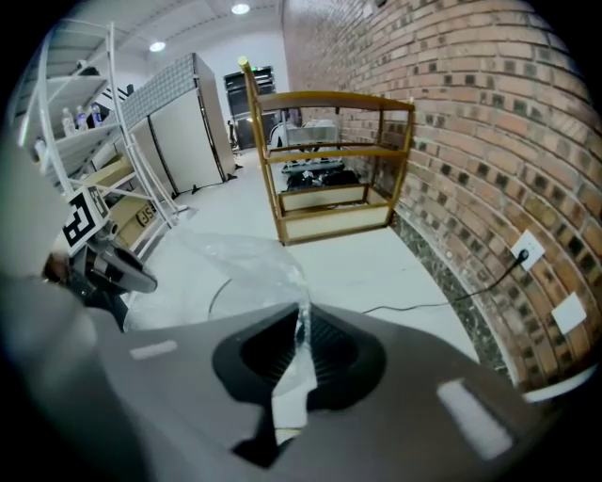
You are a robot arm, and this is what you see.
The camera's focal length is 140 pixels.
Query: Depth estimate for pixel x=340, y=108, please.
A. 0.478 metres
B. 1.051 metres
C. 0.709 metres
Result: B
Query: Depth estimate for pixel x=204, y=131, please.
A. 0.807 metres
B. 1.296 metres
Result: B
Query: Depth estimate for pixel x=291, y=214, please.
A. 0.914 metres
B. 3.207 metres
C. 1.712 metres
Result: A
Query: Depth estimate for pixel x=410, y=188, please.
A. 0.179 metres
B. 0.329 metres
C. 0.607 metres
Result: C
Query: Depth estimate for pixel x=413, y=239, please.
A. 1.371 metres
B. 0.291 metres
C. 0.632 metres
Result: C
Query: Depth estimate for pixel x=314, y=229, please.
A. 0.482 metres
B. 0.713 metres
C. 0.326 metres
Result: B
